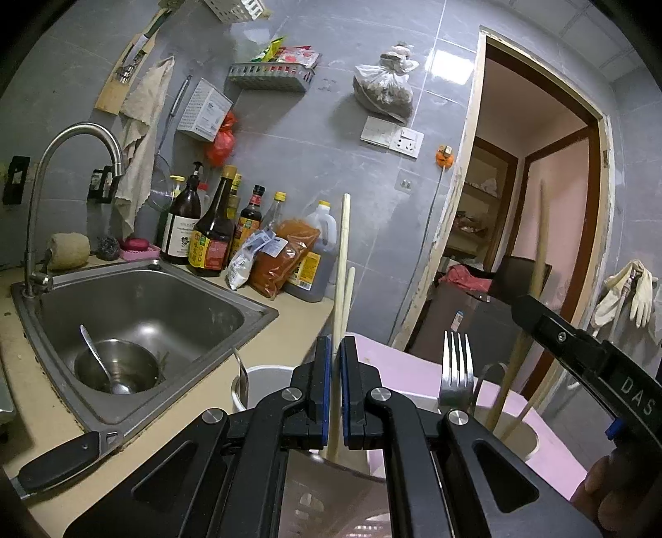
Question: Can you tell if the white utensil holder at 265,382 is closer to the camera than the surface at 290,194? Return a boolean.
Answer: true

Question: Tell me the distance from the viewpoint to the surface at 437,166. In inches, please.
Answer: around 25.1 inches

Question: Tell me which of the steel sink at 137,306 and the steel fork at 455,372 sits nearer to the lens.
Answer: the steel fork

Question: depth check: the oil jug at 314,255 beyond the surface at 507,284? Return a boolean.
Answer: false

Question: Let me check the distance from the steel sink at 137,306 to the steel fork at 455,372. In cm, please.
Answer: around 60.5 centimetres

